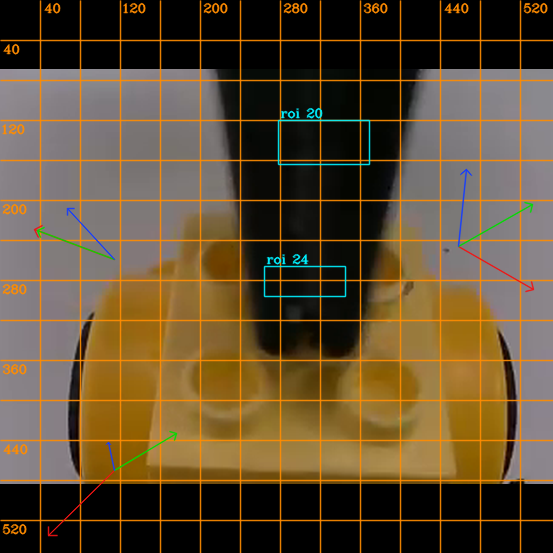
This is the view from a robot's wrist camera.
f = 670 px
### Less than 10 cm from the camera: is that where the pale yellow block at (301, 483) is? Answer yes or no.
yes

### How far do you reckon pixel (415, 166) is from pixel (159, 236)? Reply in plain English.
Somewhere around 6.4 cm.

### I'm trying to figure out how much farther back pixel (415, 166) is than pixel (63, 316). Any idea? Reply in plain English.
Pixel (415, 166) is 3.2 cm farther back.

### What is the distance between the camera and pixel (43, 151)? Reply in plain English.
That's 15.9 cm.

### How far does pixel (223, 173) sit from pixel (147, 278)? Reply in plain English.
Somewhere around 6.8 cm.

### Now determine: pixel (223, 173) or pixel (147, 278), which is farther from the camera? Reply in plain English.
Pixel (223, 173) is farther.

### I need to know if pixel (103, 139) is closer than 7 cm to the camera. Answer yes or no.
no

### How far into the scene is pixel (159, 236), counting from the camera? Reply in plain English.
I'd say 14.3 cm.

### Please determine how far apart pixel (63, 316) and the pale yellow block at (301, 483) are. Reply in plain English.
Somewhere around 7.6 cm.

